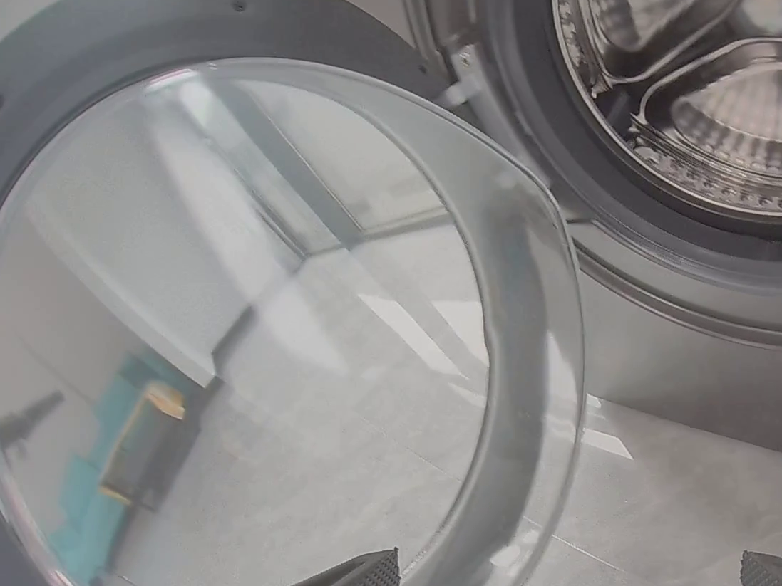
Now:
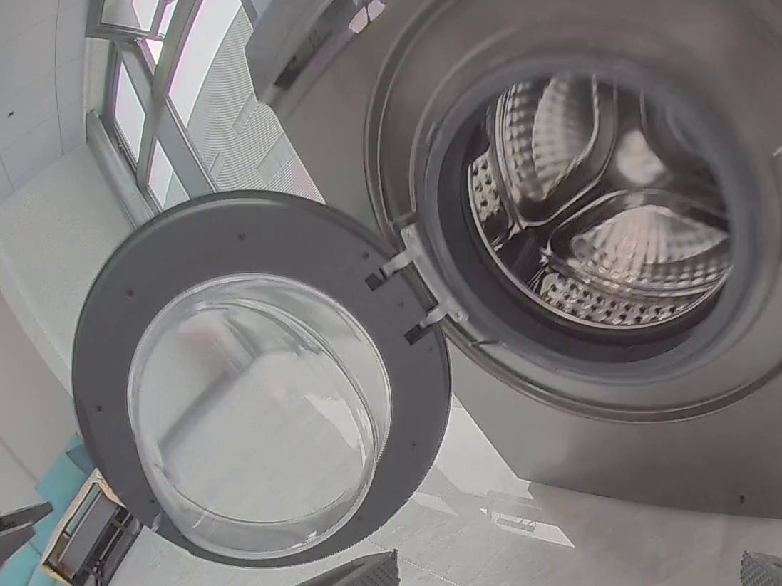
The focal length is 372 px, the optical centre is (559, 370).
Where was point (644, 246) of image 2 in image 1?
[773, 117]
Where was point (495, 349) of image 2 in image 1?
[583, 231]
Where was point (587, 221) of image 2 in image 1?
[699, 79]
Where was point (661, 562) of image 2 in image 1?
[760, 516]
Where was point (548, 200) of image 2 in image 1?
[646, 49]
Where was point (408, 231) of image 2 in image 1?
[463, 54]
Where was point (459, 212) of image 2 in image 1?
[541, 27]
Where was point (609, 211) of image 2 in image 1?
[730, 67]
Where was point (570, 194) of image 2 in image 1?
[677, 41]
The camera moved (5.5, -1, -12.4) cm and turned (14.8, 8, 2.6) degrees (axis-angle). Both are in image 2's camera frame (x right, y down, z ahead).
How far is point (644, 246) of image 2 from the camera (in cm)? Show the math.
In image 1: (773, 117)
Lens distortion: too large to triangulate
Estimated depth ≈ 59.4 cm
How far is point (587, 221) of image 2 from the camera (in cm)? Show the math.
In image 1: (699, 79)
Lens distortion: too large to triangulate
Estimated depth ≈ 61.1 cm
